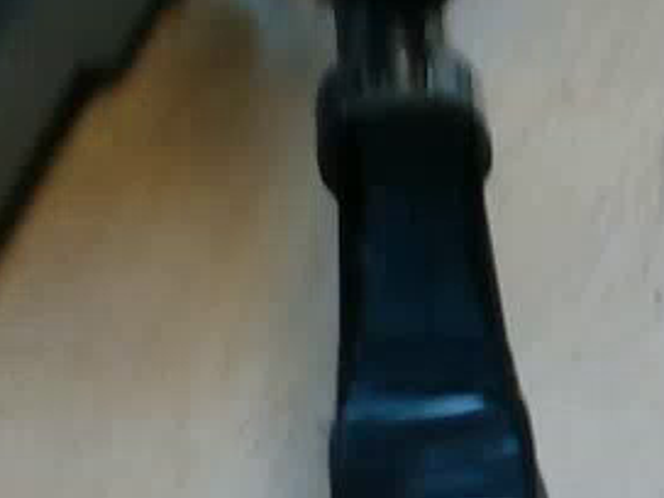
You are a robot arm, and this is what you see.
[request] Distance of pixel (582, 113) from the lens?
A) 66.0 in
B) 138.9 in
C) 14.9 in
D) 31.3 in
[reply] C
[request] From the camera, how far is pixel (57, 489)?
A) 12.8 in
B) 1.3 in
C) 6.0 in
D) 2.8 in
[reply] A
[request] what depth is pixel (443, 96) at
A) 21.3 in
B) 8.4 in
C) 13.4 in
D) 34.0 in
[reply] B
